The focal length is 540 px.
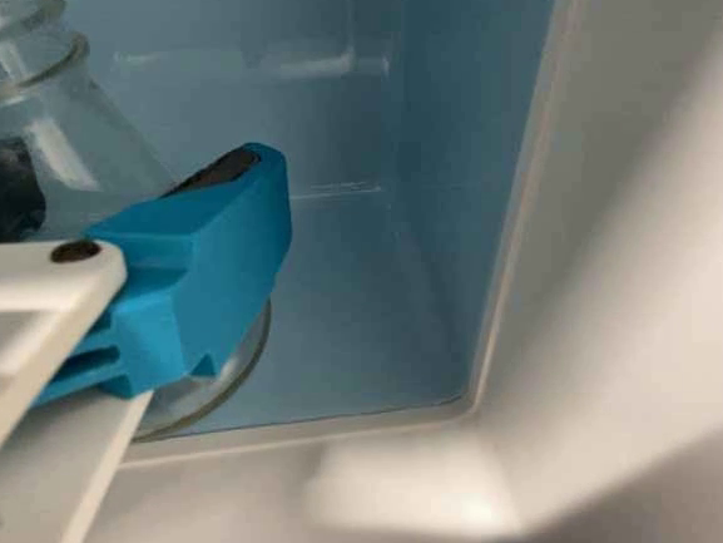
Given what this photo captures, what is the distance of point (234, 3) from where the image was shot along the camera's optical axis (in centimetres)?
21.0

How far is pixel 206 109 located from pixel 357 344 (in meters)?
0.122

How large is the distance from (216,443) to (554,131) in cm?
13.8

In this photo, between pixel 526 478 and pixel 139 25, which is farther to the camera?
pixel 139 25

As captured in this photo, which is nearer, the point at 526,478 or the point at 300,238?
the point at 526,478

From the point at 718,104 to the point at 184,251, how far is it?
7.5 centimetres

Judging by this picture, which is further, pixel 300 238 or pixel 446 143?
pixel 300 238

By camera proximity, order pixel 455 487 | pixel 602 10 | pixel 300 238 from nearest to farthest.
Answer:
pixel 602 10 → pixel 455 487 → pixel 300 238

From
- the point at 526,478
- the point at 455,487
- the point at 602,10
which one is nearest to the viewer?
the point at 602,10

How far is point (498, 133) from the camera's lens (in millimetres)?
140

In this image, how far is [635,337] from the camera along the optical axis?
9.5 centimetres

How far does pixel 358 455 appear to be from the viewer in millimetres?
176

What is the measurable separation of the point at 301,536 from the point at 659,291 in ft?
0.398

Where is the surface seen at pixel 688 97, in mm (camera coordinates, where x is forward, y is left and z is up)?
(77, -46, 24)

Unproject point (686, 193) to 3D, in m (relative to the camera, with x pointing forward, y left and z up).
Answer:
(0.080, -0.047, 0.011)

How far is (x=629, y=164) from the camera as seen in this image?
0.301ft

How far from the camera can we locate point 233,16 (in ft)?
0.699

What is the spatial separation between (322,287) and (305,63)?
9.4cm

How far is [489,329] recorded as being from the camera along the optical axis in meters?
0.162

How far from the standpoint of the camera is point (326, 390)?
19.4 centimetres

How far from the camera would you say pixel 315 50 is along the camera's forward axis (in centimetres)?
22.6

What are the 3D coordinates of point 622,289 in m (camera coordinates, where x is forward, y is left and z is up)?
(0.098, -0.046, -0.003)

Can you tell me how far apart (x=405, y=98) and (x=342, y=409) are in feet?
0.425
